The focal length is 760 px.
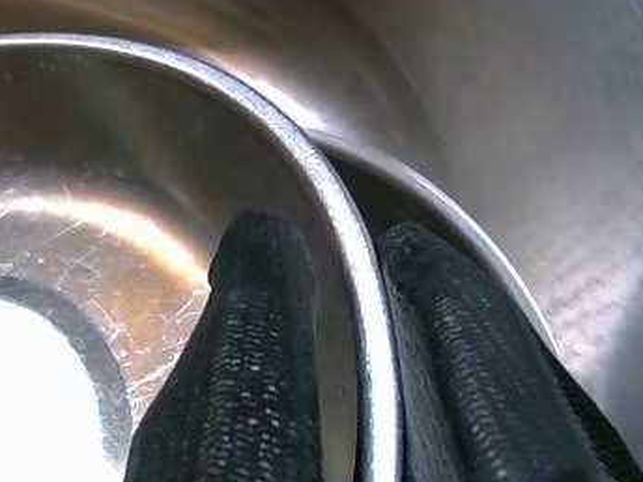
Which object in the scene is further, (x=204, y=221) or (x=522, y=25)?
(x=522, y=25)

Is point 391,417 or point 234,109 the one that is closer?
point 391,417

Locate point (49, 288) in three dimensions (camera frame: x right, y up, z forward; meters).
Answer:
(-0.056, -0.010, 0.153)

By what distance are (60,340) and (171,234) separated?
1.18 inches

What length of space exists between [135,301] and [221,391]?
3.37 inches

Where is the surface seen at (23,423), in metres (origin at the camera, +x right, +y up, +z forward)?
(-0.052, -0.032, 0.132)

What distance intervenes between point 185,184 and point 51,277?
0.034 m

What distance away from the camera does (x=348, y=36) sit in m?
0.230

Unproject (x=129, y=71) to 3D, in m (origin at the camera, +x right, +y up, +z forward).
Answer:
(-0.038, 0.033, 0.145)

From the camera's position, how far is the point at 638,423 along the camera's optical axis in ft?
0.476

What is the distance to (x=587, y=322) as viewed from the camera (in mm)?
161

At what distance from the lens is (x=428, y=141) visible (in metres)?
0.209

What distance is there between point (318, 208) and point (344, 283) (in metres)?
0.018

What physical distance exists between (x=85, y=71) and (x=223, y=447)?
0.111m

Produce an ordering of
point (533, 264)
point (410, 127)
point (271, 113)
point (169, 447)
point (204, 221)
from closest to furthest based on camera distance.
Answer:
point (169, 447), point (271, 113), point (204, 221), point (533, 264), point (410, 127)

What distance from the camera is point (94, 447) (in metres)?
0.129

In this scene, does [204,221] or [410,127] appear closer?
[204,221]

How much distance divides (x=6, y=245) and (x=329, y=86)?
0.114m

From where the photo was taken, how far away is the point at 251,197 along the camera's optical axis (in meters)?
0.134

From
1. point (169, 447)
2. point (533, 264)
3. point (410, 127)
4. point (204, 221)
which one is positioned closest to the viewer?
point (169, 447)

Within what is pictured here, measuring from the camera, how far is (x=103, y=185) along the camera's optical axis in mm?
164

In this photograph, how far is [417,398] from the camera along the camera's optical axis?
0.250 ft

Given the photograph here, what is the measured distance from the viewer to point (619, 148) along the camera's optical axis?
159mm
